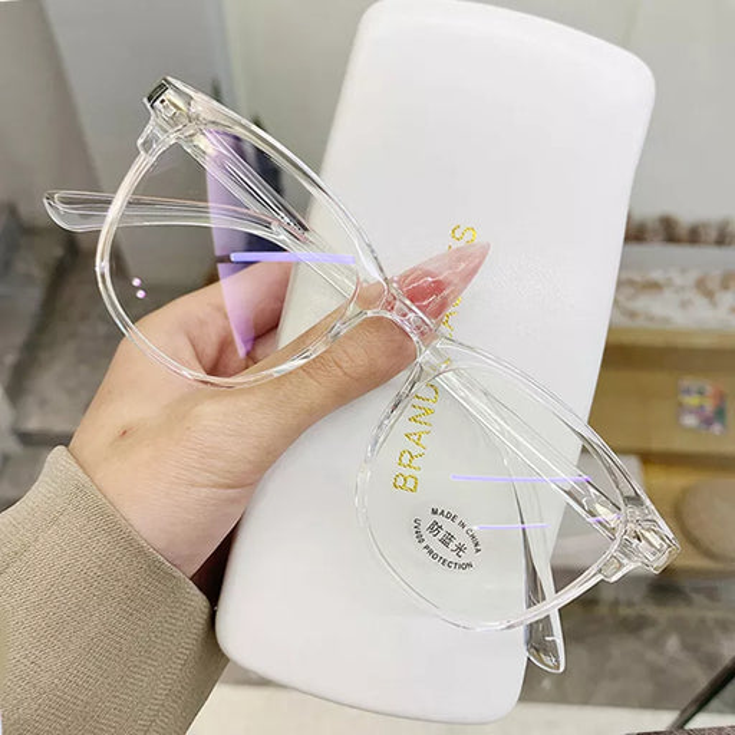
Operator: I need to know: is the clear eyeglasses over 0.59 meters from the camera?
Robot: no
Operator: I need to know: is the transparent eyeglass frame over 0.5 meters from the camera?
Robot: no
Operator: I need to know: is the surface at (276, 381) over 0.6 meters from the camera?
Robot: no
